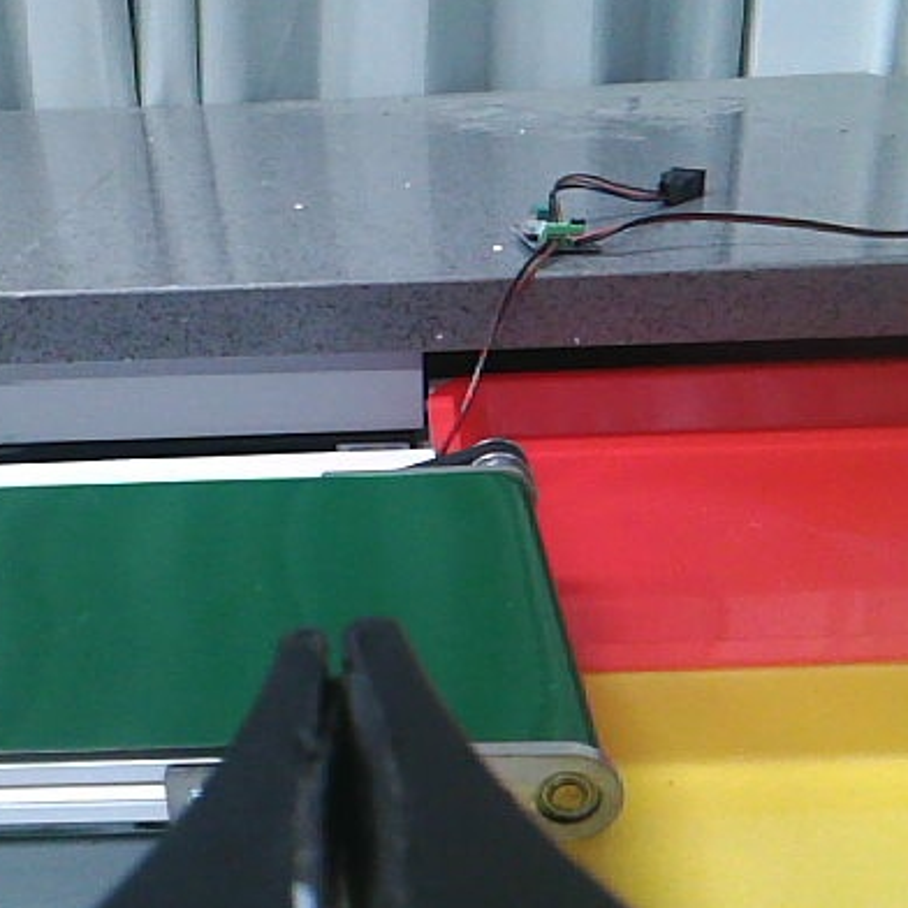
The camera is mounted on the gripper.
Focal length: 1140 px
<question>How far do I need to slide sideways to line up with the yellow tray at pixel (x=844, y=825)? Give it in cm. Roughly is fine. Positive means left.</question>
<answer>-15</answer>
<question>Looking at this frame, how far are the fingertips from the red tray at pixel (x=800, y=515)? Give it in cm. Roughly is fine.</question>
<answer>45</answer>
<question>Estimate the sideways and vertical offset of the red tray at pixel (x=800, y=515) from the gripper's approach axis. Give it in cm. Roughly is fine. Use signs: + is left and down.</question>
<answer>[-20, 15]</answer>
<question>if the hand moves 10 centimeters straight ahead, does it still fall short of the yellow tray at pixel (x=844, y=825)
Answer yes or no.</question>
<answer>Yes</answer>
